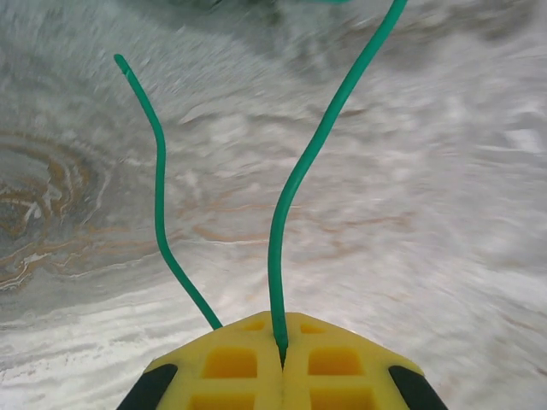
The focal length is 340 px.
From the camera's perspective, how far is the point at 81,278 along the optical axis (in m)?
0.166

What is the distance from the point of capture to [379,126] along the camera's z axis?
226 mm

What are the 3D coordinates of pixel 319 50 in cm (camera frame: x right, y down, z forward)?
(2.7, -10.2, 22.0)

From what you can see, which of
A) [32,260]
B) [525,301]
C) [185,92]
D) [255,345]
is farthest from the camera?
[525,301]

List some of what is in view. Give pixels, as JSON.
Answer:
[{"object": "green cable", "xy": [295, 188]}]

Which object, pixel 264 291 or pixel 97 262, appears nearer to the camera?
pixel 97 262

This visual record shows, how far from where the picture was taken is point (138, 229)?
0.579 feet

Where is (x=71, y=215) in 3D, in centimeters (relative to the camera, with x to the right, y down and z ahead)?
(-10.4, 0.5, 16.8)

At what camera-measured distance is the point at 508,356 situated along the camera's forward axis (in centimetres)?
23.3

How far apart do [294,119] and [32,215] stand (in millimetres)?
151

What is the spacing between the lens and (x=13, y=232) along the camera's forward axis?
0.160m

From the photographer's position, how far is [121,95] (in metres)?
0.182

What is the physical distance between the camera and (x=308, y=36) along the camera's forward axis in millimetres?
219

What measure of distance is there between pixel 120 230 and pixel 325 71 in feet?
0.520

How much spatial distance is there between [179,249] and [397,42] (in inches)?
8.12

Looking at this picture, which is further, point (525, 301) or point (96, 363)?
point (525, 301)

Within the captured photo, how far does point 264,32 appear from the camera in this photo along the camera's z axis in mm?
211

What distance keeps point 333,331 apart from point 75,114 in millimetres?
172
